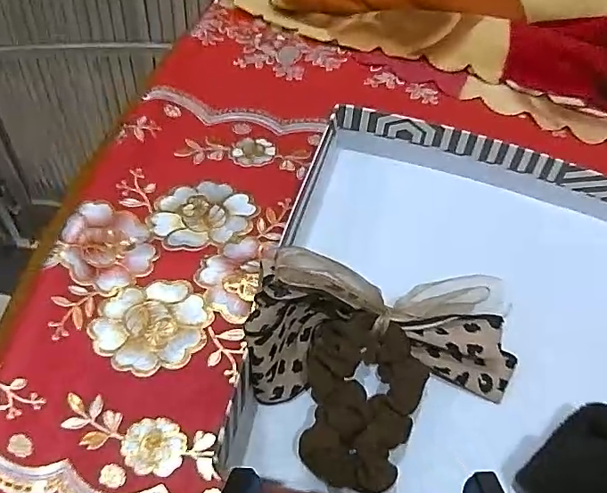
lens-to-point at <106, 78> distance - 914 millimetres
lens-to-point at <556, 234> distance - 323 millimetres
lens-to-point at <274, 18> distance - 466 millimetres
